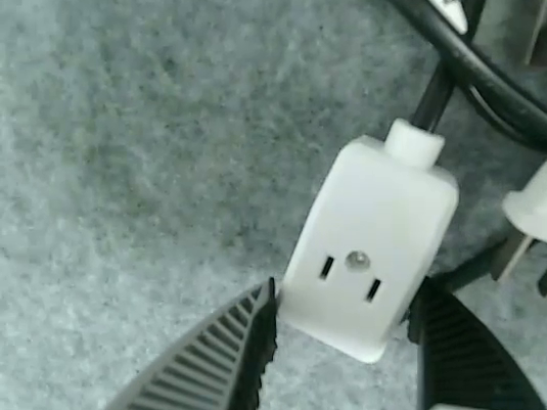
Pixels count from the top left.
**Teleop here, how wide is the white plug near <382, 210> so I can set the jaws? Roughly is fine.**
30 mm

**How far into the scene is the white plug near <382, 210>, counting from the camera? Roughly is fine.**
104 mm

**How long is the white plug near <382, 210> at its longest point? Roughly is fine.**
57 mm

